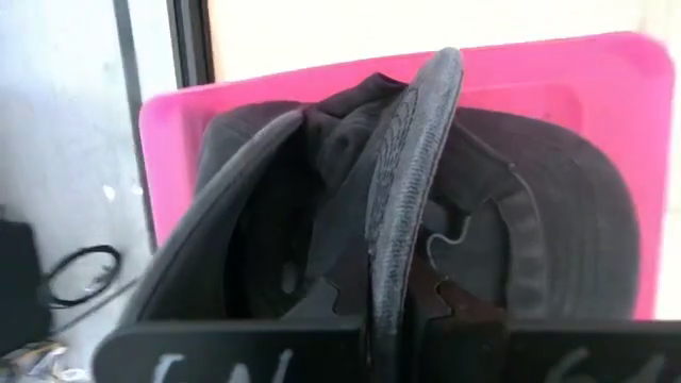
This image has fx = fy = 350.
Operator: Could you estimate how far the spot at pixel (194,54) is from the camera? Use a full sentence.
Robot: Relative to the camera, the spot at pixel (194,54) sits at a depth of 24.5cm.
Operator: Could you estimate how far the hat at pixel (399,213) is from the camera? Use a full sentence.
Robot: Relative to the camera, the hat at pixel (399,213) sits at a depth of 8.2cm.
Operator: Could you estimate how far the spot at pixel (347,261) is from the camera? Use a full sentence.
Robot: Relative to the camera, the spot at pixel (347,261) sits at a depth of 8.6cm.
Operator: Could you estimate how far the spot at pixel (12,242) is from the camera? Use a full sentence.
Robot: Relative to the camera, the spot at pixel (12,242) sits at a depth of 158.2cm.
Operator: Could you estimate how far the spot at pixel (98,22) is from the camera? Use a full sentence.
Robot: Relative to the camera, the spot at pixel (98,22) sits at a depth of 136.8cm.
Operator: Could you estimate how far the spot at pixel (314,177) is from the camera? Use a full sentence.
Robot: Relative to the camera, the spot at pixel (314,177) sits at a depth of 15.8cm.
